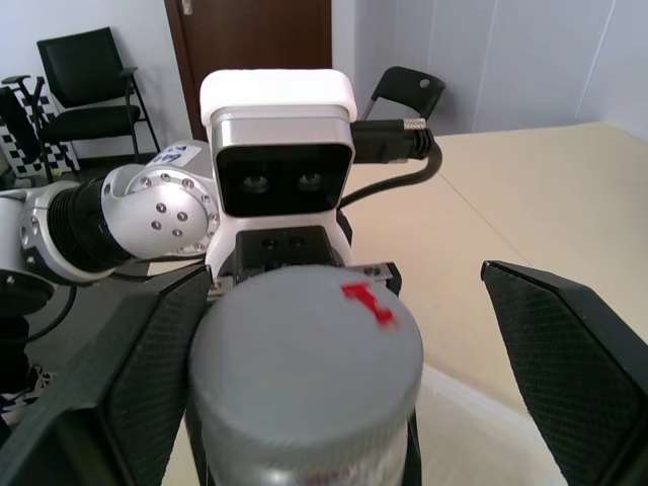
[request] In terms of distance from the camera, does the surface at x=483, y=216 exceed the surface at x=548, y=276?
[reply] Yes.
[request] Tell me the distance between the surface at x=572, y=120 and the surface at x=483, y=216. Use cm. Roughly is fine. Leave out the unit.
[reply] 53
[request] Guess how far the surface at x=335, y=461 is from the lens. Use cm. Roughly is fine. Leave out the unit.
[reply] 7
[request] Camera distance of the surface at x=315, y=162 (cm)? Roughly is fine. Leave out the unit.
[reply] 12
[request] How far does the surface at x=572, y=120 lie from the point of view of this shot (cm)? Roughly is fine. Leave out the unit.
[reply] 85
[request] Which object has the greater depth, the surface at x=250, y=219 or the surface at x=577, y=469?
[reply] surface at x=250, y=219
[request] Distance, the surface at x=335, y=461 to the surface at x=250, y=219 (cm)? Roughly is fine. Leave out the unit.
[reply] 10
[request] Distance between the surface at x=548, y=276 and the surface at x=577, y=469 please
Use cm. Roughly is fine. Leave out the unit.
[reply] 3
